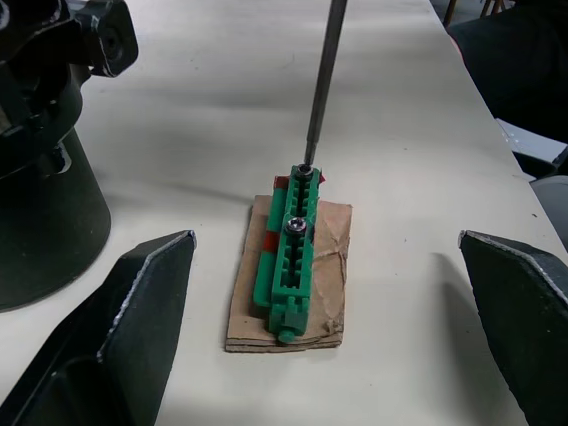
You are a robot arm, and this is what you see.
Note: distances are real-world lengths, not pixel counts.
Measure the spot at x=452, y=254 to the spot at x=159, y=252, straight line. No need to be exact.

~8 centimetres

Can you measure the spot at x=74, y=73 to the spot at x=118, y=178? No need to be exact.

I'd say 5 centimetres.

Estimate the true distance between the spot at x=376, y=102 and the spot at x=436, y=391. No need to be exact.

About 12 centimetres, straight-line.

Which is closer: the spot at x=452, y=254, the spot at x=74, y=73?

The spot at x=74, y=73 is closer.

Nearer to camera: the spot at x=159, y=252, or the spot at x=118, y=178?

Pretty sure it's the spot at x=159, y=252.

Which of the two, the spot at x=372, y=86 or the spot at x=436, y=391, is further from the camera?

The more distant is the spot at x=372, y=86.

distance from camera to the spot at x=376, y=102? No need to be exact.

The camera is 17 centimetres from the spot at x=376, y=102.

